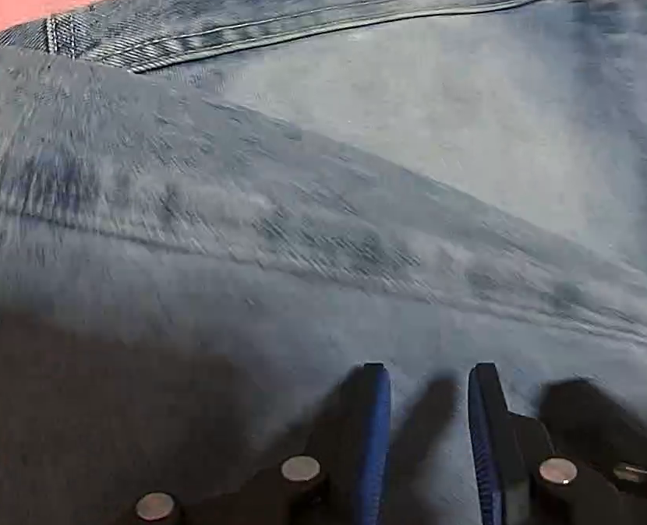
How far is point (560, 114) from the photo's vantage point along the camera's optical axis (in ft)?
0.531

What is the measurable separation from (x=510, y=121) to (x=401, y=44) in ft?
0.155

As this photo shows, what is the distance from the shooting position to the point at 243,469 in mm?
120

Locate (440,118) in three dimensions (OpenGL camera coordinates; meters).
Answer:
(0.037, 0.048, -0.151)

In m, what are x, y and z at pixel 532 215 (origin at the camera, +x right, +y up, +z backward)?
(0.070, 0.016, -0.152)

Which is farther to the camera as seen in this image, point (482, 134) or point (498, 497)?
point (482, 134)

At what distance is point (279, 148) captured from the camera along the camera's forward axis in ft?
0.453

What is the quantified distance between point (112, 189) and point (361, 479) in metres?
0.100

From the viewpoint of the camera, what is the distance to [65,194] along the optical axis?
0.123 metres

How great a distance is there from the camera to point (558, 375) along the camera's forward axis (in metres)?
0.141

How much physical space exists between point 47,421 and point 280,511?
0.283 feet

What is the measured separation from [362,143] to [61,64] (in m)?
0.104

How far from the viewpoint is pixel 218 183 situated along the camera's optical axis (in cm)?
13.2

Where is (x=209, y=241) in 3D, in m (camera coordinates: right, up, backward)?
(-0.031, 0.006, -0.129)

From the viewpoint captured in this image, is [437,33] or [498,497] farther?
[437,33]

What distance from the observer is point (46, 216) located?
12.2 cm

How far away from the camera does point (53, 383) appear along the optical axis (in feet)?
0.377

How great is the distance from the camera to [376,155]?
14.4 cm

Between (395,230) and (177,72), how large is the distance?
0.084 m

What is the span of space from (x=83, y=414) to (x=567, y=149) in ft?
0.601

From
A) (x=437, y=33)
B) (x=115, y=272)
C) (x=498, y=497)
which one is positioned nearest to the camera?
(x=498, y=497)

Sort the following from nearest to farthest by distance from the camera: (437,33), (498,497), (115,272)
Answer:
1. (498,497)
2. (115,272)
3. (437,33)
